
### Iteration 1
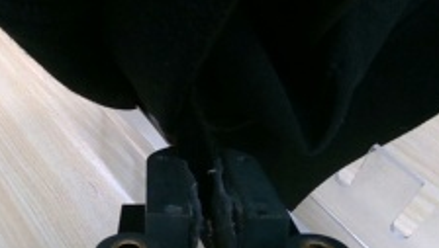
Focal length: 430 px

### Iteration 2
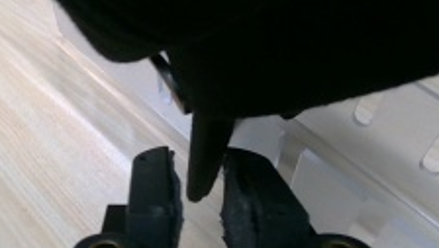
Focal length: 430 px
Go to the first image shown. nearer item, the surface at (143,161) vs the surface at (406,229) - the surface at (406,229)
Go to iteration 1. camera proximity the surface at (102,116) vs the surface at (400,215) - the surface at (400,215)
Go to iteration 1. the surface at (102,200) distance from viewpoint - 248 mm
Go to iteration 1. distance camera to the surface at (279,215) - 75 mm
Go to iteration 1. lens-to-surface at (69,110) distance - 287 mm
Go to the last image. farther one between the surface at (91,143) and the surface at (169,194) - the surface at (91,143)
